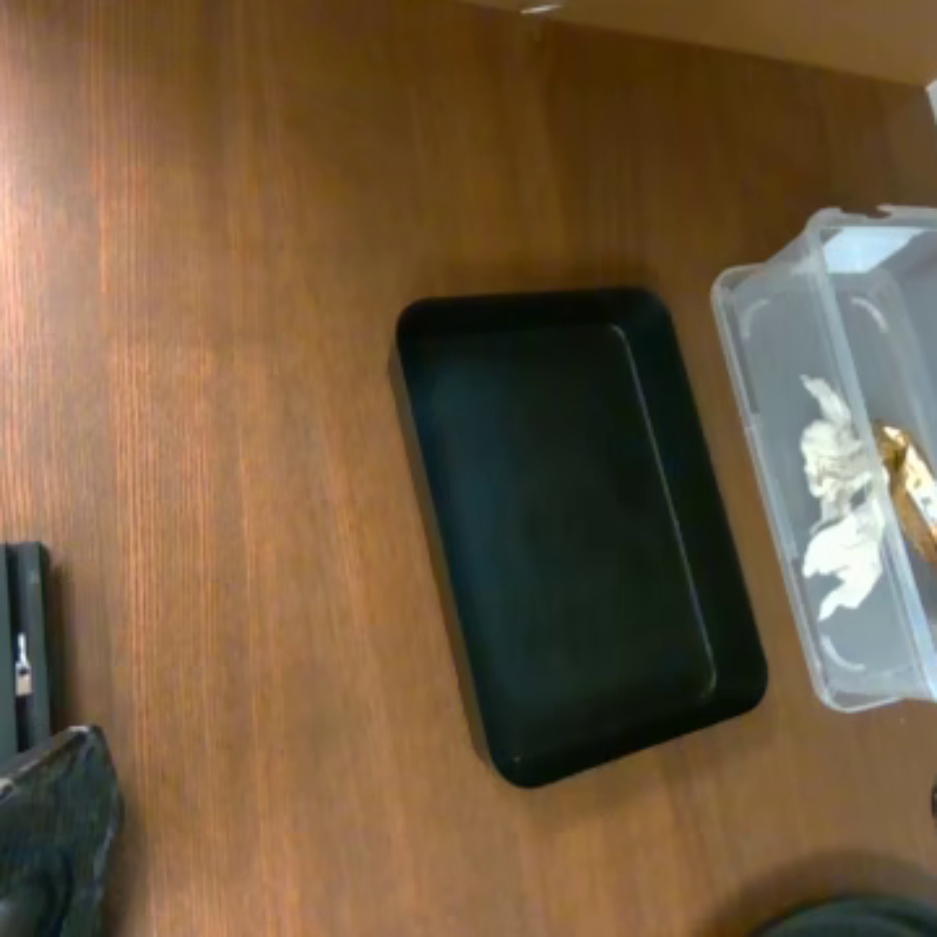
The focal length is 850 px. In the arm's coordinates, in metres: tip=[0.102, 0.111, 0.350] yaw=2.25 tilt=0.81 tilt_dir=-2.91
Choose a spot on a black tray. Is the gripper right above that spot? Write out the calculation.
Black tray: pixel (599, 615)
Where the gripper would land: (229, 705)
Offset right in the image: about 0.207 m
Offset up in the image: about 0.053 m
Image right, in the arm's axes = (cos(yaw), sin(yaw)) = (cos(2.25), sin(2.25)) = (-0.628, 0.778)
Image up, in the arm's axes = (-sin(yaw), cos(yaw)) = (-0.778, -0.628)
Move = offset right * image right + offset up * image up = 0.207 * (-0.628, 0.778) + 0.053 * (-0.778, -0.628) = (-0.171, 0.128) m
New position = tip + move = (0.102, 0.111) + (-0.171, 0.128) = (-0.069, 0.239) m
Length of the move = sqrt((-0.171)^2 + 0.128^2) = 0.214 m
Lined up (within 0.02 m)? 0.214 >= 0.02, so no
